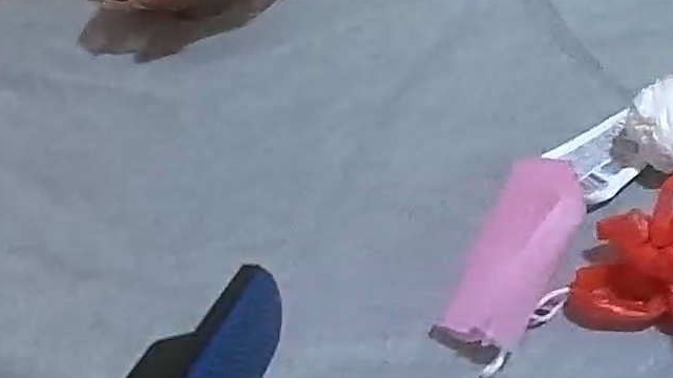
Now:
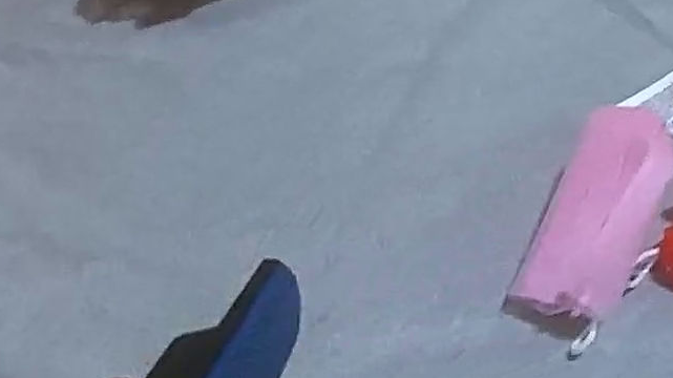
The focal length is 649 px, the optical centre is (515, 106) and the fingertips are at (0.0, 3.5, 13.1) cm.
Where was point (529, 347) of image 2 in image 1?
[448, 368]
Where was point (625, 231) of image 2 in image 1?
[531, 273]
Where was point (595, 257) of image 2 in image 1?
[503, 296]
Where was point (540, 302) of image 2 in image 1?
[457, 332]
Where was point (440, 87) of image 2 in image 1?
[406, 124]
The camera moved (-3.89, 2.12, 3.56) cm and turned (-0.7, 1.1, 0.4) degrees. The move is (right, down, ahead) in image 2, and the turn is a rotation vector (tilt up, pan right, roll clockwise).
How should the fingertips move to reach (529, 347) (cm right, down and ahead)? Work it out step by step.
Same point in image 1: (448, 368)
Lens distortion: large, but it mostly cancels out here
With the camera's turn undone = (448, 368) rotated by (0.7, -1.1, -0.4) degrees = (438, 360)
Shift in x = 438 - 529 = -91 px
Pixels from centre = 438 - 515 = -77 px
Depth = (focal length · move right - pixels from centre · move ahead) / shift = (649 · (-3.89) - (-77) · 3.56) / (-91) = (-2524.61 - (-274.12)) / (-91) = -2250.49 / (-91) = 24.7 cm
Right of the camera ≈ 0.6 cm
Down from the camera ≈ 9.6 cm
Offset = (right, down, depth) - fingertips = (0.6, 9.6, 24.7) - (0.0, 3.5, 13.1) = (0.6, 6.1, 11.6) cm
Is that point where the fingertips would close? no
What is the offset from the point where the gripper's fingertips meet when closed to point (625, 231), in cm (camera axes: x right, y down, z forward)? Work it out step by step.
Same point in image 1: (531, 273)
Lens distortion: small
With the camera's turn undone = (531, 273) rotated by (0.7, -1.1, -0.4) degrees = (520, 264)
Shift in x = 520 - 625 = -105 px
Pixels from centre = 520 - 515 = 5 px
Depth = (focal length · move right - pixels from centre · move ahead) / shift = (649 · (-3.89) - 5 · 3.56) / (-105) = (-2524.61 - 17.8) / (-105) = -2542.41 / (-105) = 24.2 cm
Right of the camera ≈ 4.2 cm
Down from the camera ≈ 4.8 cm
Offset = (right, down, depth) - fingertips = (4.2, 4.8, 24.2) - (0.0, 3.5, 13.1) = (4.2, 1.3, 11.1) cm
Is that point where the fingertips would close? no
